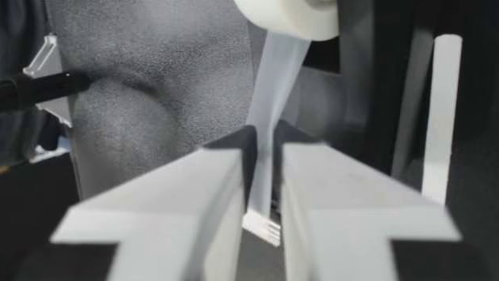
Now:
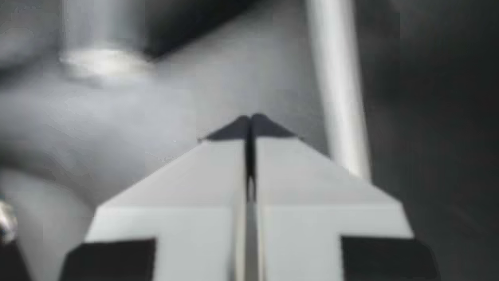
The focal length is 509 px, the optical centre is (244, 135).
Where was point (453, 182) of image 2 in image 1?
out of view
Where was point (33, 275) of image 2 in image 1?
hidden
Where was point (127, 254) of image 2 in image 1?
on the gripper
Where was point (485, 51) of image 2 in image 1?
out of view
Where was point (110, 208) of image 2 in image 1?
on the gripper
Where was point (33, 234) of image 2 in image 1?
hidden
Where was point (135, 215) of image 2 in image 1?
on the gripper
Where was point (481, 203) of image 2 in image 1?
out of view
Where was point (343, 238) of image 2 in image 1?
on the gripper
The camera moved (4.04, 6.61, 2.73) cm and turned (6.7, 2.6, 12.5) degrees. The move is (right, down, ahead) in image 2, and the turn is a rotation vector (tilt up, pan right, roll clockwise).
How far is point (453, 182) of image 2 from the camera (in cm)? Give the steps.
Same point in image 1: out of view, so can't triangulate
Estimated depth ≈ 15.9 cm
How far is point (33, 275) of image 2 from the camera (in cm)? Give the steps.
Same point in image 1: hidden, so can't triangulate
Estimated depth ≈ 37.8 cm
